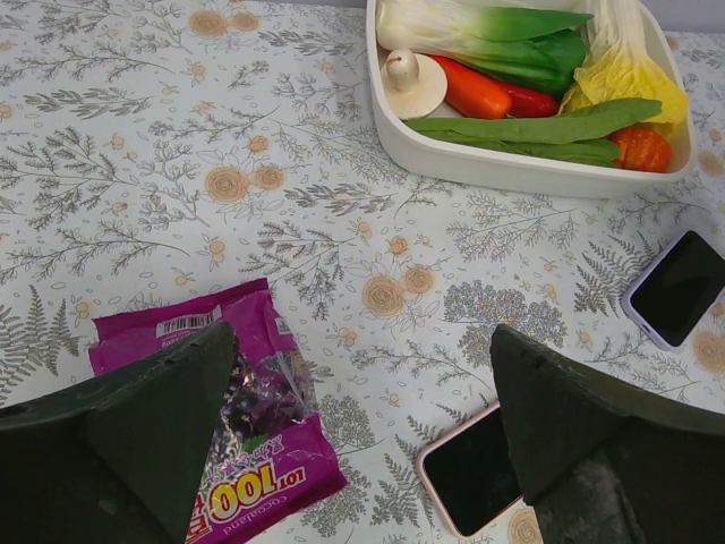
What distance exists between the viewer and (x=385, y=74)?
446mm

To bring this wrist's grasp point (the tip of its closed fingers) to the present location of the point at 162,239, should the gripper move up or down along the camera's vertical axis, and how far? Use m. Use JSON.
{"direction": "up", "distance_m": 0.051}

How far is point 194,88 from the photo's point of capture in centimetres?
44.8

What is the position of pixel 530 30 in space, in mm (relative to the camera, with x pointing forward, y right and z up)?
(456, 174, 257)

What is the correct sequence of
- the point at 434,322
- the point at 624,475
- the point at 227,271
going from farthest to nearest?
the point at 434,322, the point at 227,271, the point at 624,475

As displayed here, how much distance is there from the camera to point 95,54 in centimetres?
43.8

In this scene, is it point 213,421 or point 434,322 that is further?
point 434,322

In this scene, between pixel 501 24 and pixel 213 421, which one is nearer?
pixel 213 421

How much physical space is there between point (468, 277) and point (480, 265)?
0.02 meters

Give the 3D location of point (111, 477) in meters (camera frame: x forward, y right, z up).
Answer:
(0.078, -0.045, -0.036)

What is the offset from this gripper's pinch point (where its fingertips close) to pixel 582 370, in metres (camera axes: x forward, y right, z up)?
(-0.047, 0.053, -0.003)

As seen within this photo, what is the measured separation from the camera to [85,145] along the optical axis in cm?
40.3

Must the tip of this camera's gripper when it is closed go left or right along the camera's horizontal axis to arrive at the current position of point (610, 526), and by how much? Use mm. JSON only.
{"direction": "right", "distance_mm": 45}

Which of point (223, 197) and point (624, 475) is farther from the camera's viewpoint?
point (223, 197)

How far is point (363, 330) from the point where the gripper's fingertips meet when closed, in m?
0.25

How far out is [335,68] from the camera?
496 mm

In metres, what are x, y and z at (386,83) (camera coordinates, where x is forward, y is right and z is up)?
(0.448, 0.023, 0.196)

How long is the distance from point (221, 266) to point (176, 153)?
12.4 cm

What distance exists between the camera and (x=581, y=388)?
0.09 meters

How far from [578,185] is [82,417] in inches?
19.05

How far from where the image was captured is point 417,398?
38.8 cm

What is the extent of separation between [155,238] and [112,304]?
0.218ft

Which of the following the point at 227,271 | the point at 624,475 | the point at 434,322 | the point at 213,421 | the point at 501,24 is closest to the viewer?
the point at 624,475

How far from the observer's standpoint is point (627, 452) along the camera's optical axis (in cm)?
7.1

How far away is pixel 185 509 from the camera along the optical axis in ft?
0.36

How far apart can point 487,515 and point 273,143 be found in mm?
391

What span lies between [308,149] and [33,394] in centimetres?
31.7
